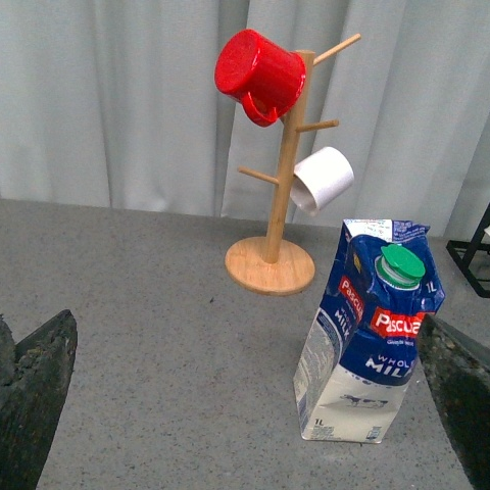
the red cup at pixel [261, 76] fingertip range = 35.7 centimetres
